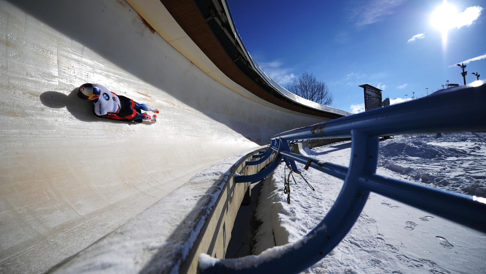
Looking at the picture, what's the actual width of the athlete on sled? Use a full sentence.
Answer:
The width across the athlete on sled works out to 0.50 m.
